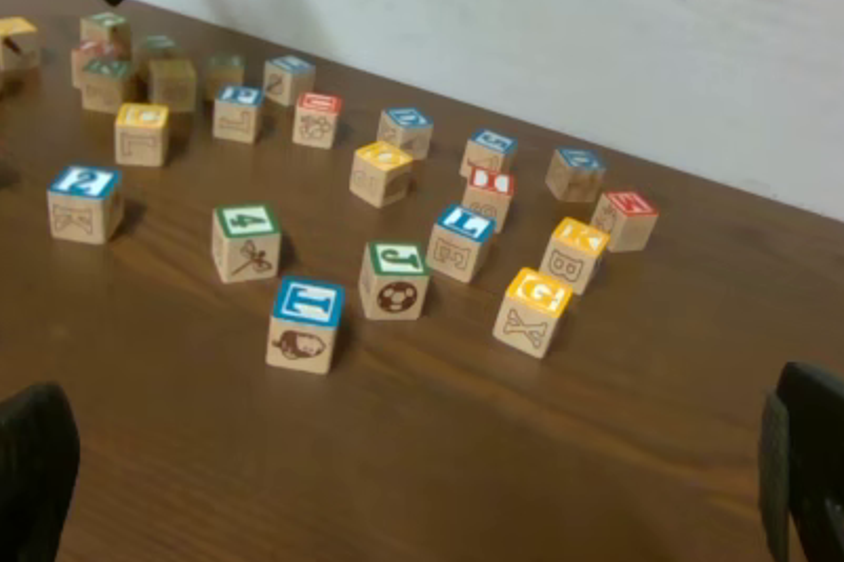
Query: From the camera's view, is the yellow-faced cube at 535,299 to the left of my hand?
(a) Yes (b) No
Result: (b)
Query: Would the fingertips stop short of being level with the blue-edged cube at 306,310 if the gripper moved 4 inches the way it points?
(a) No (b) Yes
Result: (b)
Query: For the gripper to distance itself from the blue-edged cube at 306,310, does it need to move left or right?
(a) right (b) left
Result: (a)
